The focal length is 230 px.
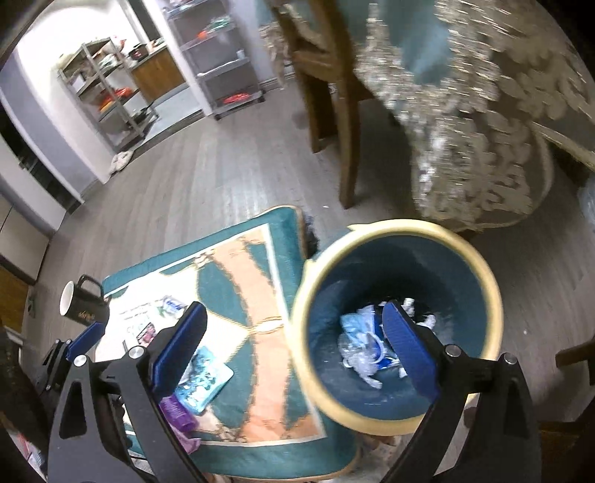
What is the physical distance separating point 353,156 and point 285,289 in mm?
351

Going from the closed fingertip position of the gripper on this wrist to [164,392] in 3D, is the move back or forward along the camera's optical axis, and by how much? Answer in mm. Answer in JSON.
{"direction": "back", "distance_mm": 69}

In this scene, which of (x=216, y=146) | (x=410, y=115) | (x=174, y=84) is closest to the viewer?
(x=410, y=115)

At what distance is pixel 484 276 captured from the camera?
0.205 m

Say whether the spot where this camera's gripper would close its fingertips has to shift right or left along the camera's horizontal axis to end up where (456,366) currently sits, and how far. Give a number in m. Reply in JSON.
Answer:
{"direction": "right", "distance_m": 0.055}

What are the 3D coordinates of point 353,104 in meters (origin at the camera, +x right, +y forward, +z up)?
(0.113, 0.371, 0.266)

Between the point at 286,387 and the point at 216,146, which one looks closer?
the point at 286,387

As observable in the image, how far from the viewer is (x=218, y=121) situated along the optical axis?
122.9 cm

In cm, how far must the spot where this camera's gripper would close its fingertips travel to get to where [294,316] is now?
13.4

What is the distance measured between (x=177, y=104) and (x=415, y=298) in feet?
8.895

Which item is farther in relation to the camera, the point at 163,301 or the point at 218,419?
the point at 163,301

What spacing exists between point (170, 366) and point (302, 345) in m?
0.191

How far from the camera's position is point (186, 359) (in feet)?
0.273

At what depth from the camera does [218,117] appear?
1.246 meters

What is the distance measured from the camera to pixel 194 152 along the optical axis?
1.092 m

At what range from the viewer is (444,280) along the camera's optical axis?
0.938ft

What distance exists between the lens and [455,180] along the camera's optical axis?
178mm

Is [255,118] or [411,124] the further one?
[255,118]

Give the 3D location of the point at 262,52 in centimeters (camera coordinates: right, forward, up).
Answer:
(-20.4, 107.7, 122.7)

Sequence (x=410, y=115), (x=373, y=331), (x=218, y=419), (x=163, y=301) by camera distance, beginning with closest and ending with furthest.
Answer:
(x=410, y=115) < (x=218, y=419) < (x=163, y=301) < (x=373, y=331)

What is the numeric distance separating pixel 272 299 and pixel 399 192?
1.728 feet

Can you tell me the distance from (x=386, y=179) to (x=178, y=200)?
832mm

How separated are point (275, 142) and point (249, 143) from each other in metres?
0.139

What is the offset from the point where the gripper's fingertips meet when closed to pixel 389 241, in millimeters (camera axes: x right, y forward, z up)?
(122, 151, 39)

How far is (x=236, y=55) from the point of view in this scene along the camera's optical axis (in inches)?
39.21

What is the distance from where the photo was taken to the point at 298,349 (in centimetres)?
23.7

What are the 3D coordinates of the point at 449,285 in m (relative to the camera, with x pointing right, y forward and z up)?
(0.229, 0.278, -0.061)
